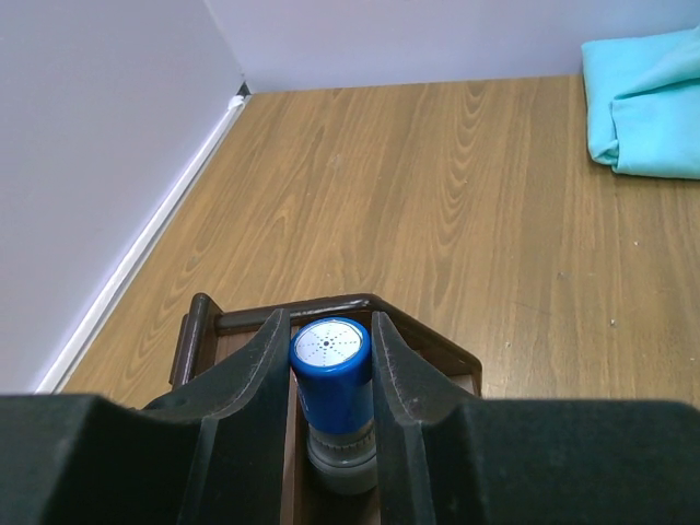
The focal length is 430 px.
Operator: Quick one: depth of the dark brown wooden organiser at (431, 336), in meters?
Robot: ~0.205 meters
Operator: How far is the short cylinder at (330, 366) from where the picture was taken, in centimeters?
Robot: ~11.9 centimeters
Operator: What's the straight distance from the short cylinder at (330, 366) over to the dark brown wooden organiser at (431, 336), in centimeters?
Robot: ~9.7 centimeters
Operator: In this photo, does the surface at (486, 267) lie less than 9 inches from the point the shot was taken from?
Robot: No
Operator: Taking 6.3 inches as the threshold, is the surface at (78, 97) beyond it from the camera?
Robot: Yes
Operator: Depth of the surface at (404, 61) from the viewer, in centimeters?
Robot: ~52.3 centimeters
